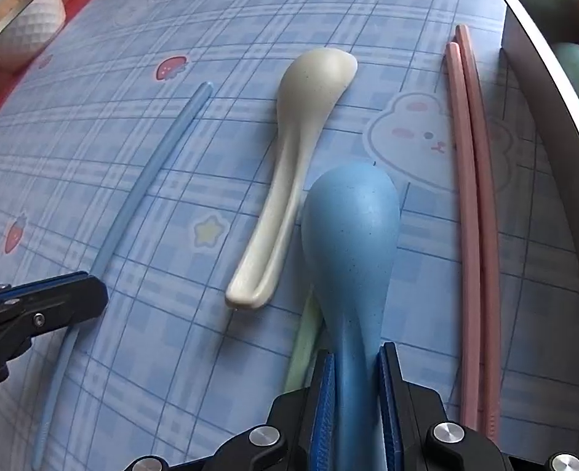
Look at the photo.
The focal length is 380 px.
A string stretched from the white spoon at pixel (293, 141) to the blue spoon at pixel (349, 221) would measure 0.052 meters.
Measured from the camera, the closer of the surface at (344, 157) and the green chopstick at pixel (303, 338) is the green chopstick at pixel (303, 338).
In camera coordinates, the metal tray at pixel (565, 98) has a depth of 0.101 meters.
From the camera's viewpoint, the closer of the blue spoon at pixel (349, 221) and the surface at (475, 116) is the blue spoon at pixel (349, 221).
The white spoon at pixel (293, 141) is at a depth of 0.157 meters.
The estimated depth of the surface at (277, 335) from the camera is 0.136 meters.
